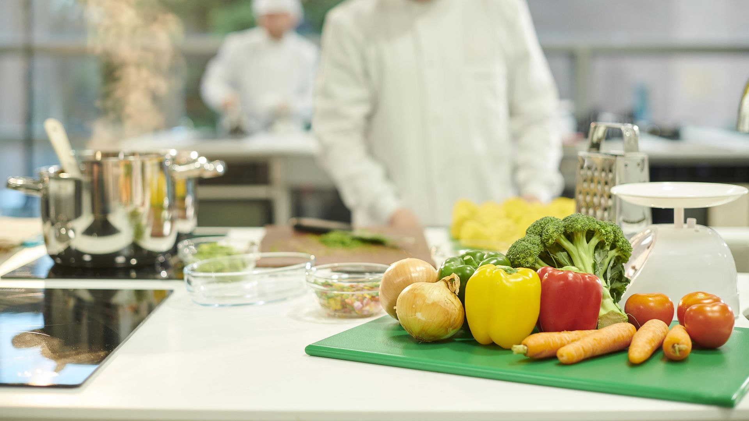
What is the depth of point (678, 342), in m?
0.827
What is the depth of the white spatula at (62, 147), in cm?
133.0
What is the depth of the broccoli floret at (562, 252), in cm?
97.7
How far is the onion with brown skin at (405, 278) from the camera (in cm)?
97.7
